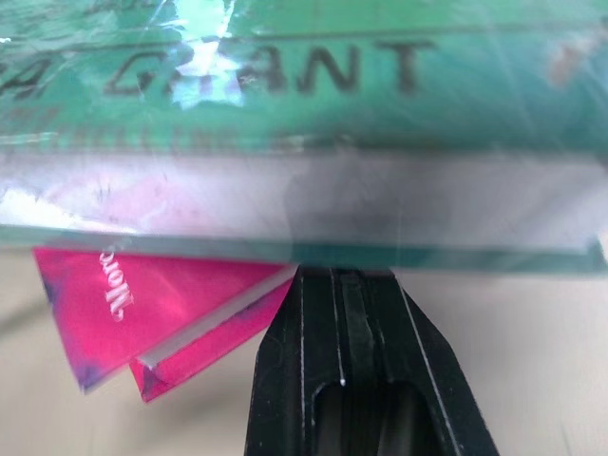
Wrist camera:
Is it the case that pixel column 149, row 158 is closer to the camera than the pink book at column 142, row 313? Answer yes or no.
yes
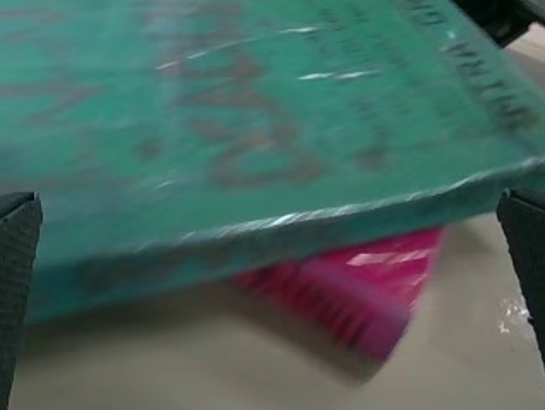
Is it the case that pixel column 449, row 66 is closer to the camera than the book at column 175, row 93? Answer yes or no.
no
